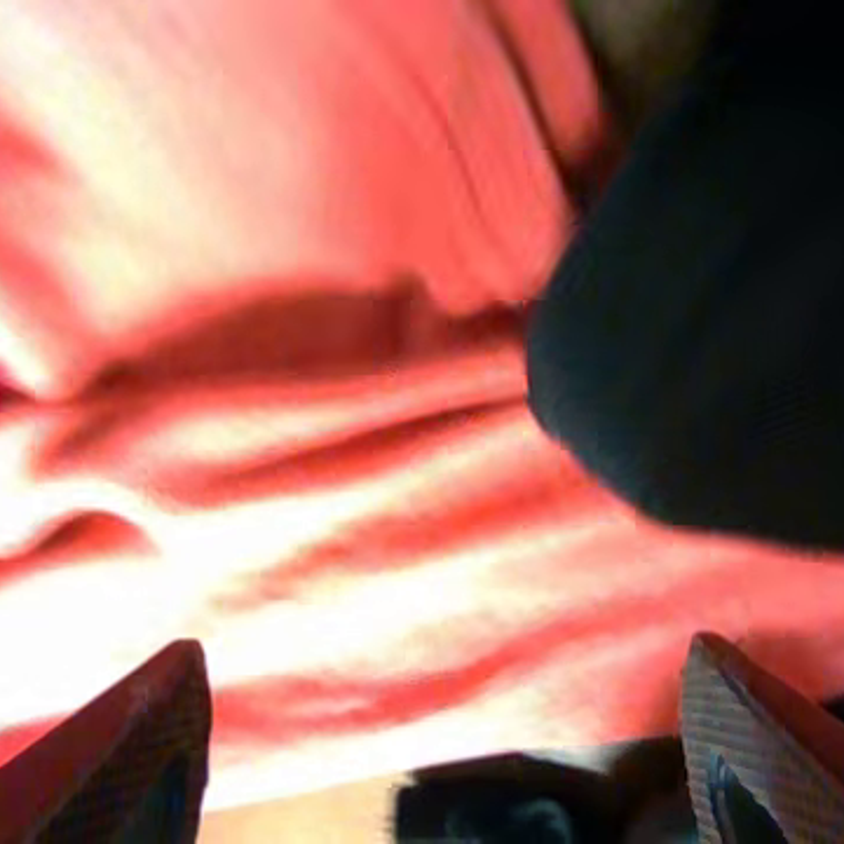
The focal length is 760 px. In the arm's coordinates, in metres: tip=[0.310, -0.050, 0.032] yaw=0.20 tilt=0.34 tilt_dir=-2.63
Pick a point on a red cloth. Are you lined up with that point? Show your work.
Red cloth: at (167, 423)
Spot straight below the gripper: (535, 470)
Gap right in the picture ≈ -0.077 m
Gap up in the picture ≈ -0.002 m
Picture right, in the arm's axes = (cos(yaw), sin(yaw)) = (cos(0.20), sin(0.20)) = (0.980, 0.199)
Picture up, in the arm's axes = (-sin(yaw), cos(yaw)) = (-0.199, 0.980)
Move = gap right × picture right + gap up × picture up = -0.077 × (0.980, 0.199) + (-0.002) × (-0.199, 0.980) = (-0.075, -0.017) m
Target = tip + move = (0.310, -0.050) + (-0.075, -0.017) = (0.235, -0.067) m
Length of the move = √((-0.075)² + (-0.017)²) = 0.077 m
Lined up (within 0.02 m)? 0.077 ≥ 0.02, so no
